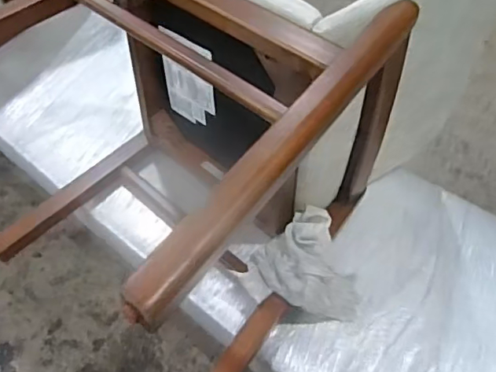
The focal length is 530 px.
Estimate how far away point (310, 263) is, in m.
0.83
